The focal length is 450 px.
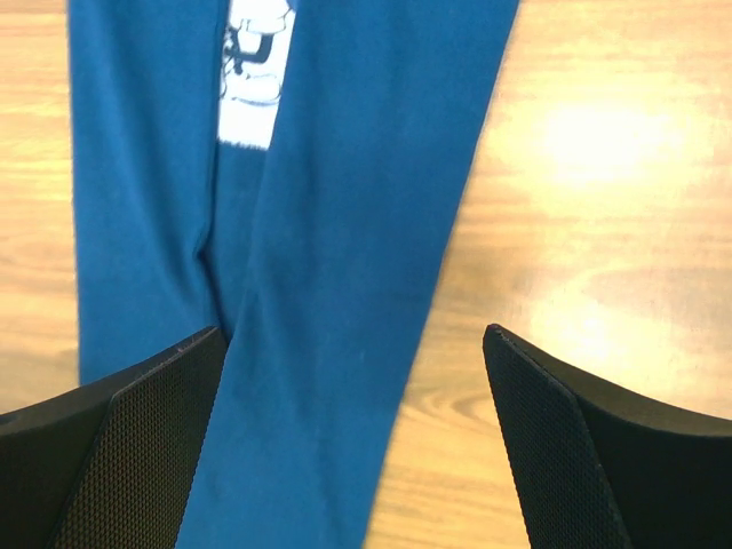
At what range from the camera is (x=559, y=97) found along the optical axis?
19.5cm

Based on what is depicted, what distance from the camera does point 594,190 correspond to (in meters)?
0.200

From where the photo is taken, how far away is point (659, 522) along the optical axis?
63 mm

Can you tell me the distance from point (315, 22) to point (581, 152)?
134mm

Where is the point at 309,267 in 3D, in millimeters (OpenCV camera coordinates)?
(-31, -5, 234)

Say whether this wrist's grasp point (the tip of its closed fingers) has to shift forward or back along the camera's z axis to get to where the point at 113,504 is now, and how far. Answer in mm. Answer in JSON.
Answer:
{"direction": "back", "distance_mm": 63}

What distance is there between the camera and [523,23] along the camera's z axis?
19.2 cm

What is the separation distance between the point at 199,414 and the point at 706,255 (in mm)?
214

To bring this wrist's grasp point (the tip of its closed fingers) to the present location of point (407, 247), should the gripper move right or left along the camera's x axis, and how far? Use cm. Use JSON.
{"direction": "right", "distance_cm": 2.5}

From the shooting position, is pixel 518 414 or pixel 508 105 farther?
pixel 508 105

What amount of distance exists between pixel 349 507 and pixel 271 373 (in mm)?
93

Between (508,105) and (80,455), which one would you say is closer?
(80,455)

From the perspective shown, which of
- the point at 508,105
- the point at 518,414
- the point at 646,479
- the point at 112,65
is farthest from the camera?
the point at 112,65

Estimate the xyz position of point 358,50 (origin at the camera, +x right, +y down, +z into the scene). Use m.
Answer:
(-0.005, -0.104, 0.205)

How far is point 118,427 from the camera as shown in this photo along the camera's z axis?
0.087 metres

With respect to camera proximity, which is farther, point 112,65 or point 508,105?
point 112,65

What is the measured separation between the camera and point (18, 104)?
0.256 m

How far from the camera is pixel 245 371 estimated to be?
257 mm

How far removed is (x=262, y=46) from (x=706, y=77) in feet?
0.640

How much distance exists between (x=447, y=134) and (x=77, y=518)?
18.8cm

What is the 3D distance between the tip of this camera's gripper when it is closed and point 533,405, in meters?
0.064

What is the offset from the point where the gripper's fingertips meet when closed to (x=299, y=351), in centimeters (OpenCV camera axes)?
(-3.3, 2.2, 9.9)

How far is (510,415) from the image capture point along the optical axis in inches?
4.81

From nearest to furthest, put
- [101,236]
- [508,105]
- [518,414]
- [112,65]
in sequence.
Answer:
[518,414]
[508,105]
[112,65]
[101,236]

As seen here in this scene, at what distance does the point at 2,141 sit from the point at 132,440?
26.7 centimetres

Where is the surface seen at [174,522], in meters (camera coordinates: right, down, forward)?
(-0.049, 0.062, 0.111)

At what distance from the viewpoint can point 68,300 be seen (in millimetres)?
280
